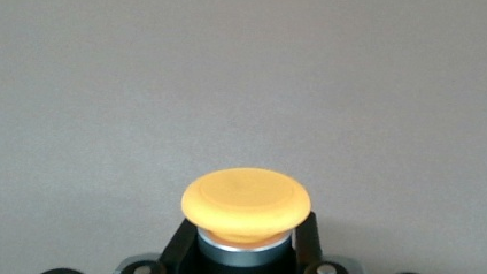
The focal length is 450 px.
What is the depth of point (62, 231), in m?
0.275
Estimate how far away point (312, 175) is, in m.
0.274
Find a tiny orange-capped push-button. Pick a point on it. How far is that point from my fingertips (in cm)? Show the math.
Where the fingertips would meet: at (249, 254), depth ≈ 16.4 cm
Tiny orange-capped push-button: at (244, 207), depth ≈ 12.4 cm
Ahead = object depth - fingertip depth = 12.4 - 16.4 = -4.0 cm
Right of the fingertips ≈ 0.1 cm
Down from the fingertips ≈ -2.8 cm
Distance = √(ahead² + right² + down²) = √((-4.0)² + 0.1² + (-2.8)²) = 4.9 cm
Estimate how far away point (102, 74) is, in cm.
30.5
